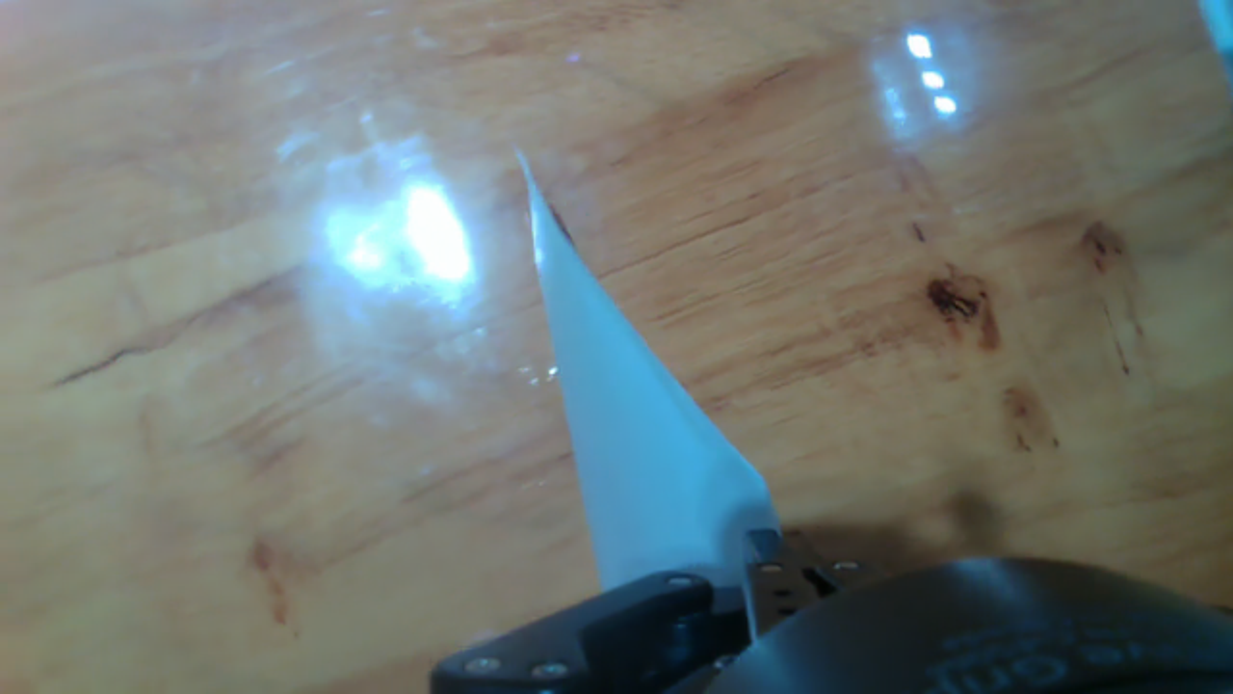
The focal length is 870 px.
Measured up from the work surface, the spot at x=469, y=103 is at 0.0 cm.
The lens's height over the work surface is 53.0 cm.
